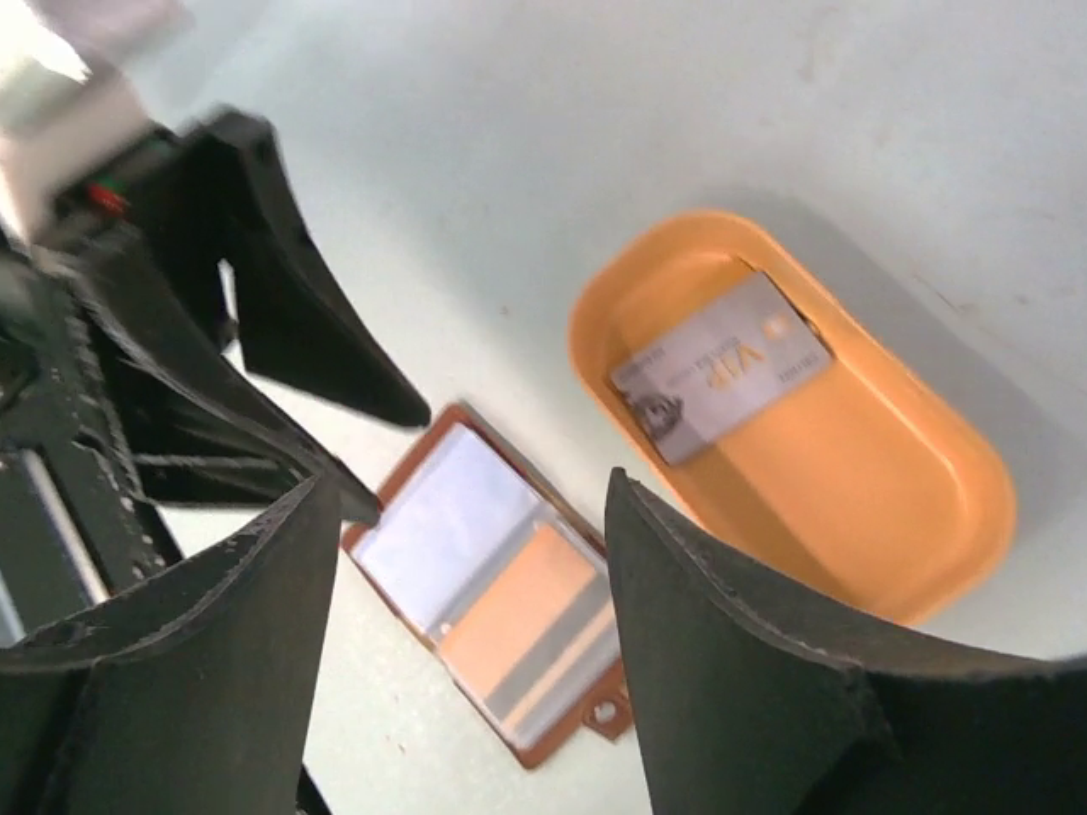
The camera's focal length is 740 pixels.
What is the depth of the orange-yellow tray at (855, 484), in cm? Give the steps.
True size ≈ 19.7 cm
Edge pixels: (612, 263), (961, 593)
Size in pixels = sqrt((961 - 612)^2 + (593 - 263)^2) = 480 px
Distance = focal length * true size / size in pixels = 740 * 19.7 / 480 = 30.4 cm
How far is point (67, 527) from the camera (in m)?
0.492
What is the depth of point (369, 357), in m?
0.260
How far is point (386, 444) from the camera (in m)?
0.410
